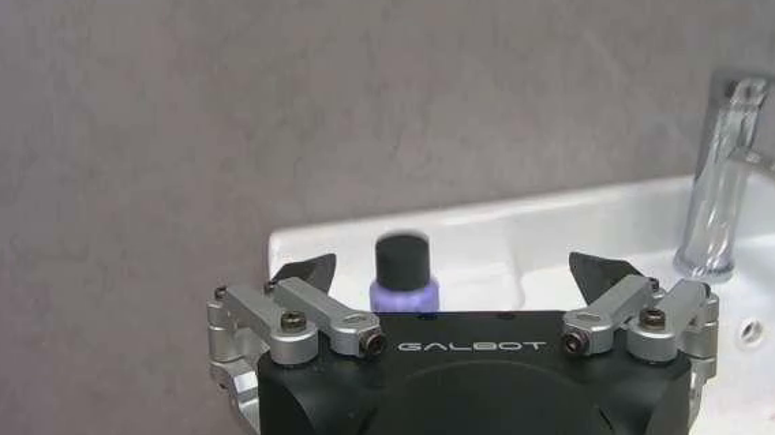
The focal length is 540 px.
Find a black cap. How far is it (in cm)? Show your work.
Position in the image: (401, 272)
Opposite edges: (403, 232), (403, 289)
Size in pixels = 289 − 232 = 57 px
Real size ≈ 3.5 cm
Depth = focal length × real size / size in pixels = 540 × 3.5 / 57 = 33.2 cm
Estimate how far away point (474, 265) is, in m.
0.480
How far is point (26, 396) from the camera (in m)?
0.484
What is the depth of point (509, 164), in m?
0.508
